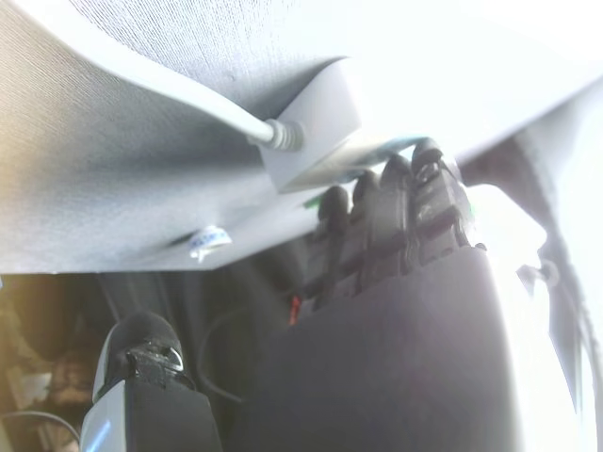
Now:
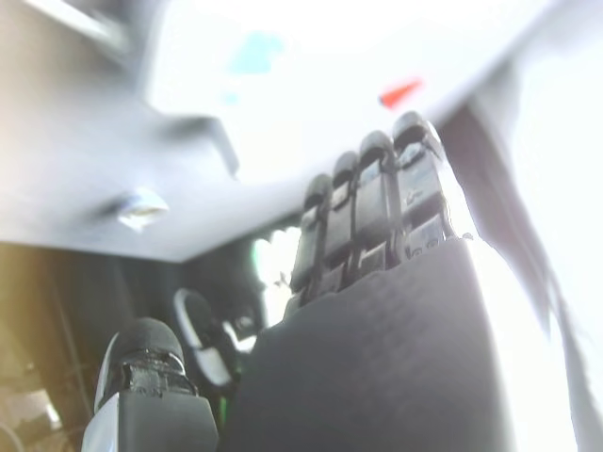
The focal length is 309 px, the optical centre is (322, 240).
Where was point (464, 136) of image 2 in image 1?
[509, 166]
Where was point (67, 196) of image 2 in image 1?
[147, 236]
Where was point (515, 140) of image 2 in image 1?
[564, 178]
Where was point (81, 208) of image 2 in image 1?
[154, 243]
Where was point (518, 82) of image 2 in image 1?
[574, 122]
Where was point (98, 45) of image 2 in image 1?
[232, 134]
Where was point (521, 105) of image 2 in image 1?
[574, 145]
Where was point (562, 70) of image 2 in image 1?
out of view
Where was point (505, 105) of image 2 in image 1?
[557, 143]
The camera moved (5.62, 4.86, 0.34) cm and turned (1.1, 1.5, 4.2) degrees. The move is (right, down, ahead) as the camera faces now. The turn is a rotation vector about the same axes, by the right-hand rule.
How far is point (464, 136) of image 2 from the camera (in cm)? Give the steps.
Match in image 1: (509, 166)
Lens distortion: small
Without the rotation = (509, 166) rotated by (-1.1, -1.5, -4.2) degrees = (492, 160)
Shift in x = 492 - 464 = 28 px
Pixels from centre = 492 - 322 = 170 px
Depth = (focal length * move right - pixels from centre * move ahead) / shift = (309 * 5.62 - 170 * 0.34) / 28 = (1736.58 - 57.8) / 28 = 1678.78 / 28 = 60.0 cm
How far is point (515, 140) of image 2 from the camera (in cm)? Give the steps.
Match in image 1: (564, 178)
Lens distortion: small
Without the rotation = (564, 178) rotated by (-1.1, -1.5, -4.2) degrees = (545, 168)
Shift in x = 545 - 515 = 30 px
Pixels from centre = 545 - 322 = 223 px
Depth = (focal length * move right - pixels from centre * move ahead) / shift = (309 * 5.62 - 223 * 0.34) / 30 = (1736.58 - 75.82) / 30 = 1660.76 / 30 = 55.4 cm
